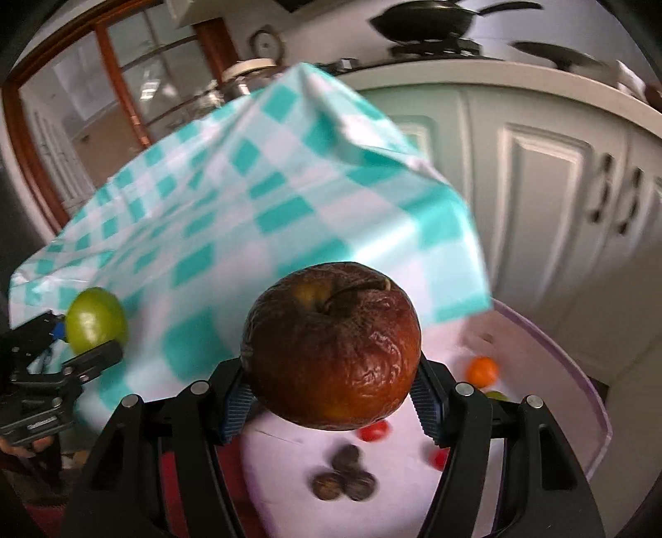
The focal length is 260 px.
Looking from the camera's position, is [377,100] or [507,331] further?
[377,100]

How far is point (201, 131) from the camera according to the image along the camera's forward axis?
526 mm

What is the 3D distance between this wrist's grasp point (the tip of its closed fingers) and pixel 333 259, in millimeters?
72

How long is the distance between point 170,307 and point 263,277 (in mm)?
103

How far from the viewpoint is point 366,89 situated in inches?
15.43

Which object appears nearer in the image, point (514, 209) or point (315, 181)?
point (315, 181)

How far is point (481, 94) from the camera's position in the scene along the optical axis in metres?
0.273

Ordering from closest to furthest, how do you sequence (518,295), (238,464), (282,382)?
(282,382) → (238,464) → (518,295)

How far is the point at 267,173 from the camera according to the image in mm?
362

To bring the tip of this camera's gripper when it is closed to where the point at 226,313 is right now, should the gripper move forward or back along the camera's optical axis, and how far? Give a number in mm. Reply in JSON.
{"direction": "forward", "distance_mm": 46}

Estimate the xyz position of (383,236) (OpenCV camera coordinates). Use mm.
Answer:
(39, -28, 188)

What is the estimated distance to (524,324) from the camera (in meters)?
0.211

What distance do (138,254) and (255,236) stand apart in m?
0.286

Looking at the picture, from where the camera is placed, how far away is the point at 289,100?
0.328m

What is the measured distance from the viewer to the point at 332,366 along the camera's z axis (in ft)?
0.228

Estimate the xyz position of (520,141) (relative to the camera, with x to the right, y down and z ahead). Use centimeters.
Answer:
(30.0, -21.2, 27.9)

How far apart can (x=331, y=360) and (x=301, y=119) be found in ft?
1.193

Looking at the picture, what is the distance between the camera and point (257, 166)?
0.376 m

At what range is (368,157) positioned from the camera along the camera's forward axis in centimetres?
27.0

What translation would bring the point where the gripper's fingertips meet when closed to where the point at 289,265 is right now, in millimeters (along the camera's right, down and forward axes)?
(-33, -44, 62)

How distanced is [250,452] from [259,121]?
18.64 inches

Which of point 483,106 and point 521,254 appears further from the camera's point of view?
point 521,254

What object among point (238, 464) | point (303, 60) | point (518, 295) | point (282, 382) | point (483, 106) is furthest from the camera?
point (303, 60)

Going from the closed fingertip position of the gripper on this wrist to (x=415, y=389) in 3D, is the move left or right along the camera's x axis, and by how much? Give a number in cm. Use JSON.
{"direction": "right", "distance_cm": 3.2}

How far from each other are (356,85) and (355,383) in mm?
514

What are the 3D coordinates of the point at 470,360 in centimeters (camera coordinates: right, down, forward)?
(19.2, 12.0, 30.2)

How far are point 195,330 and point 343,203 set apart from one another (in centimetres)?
17.2
